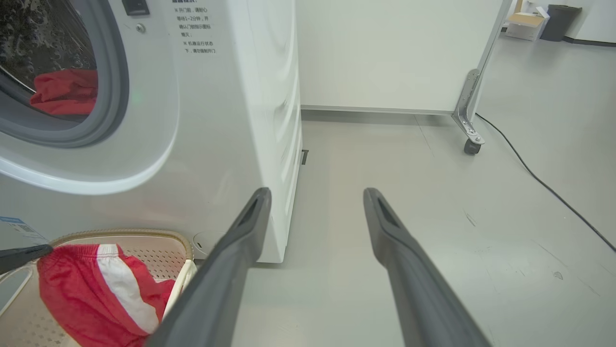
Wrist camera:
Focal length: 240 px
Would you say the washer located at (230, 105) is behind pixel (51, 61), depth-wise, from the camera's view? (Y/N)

N.

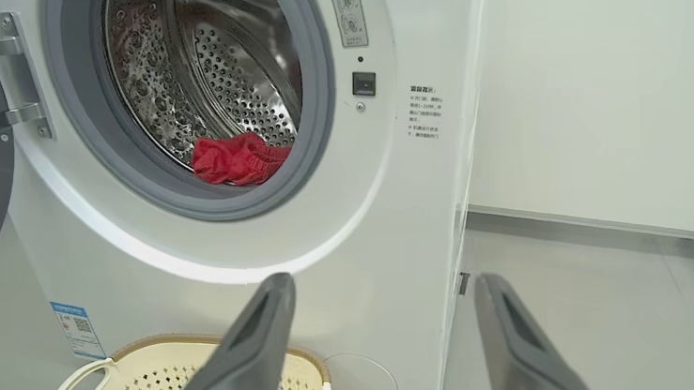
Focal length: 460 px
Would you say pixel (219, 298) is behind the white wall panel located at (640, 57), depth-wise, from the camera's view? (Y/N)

N.

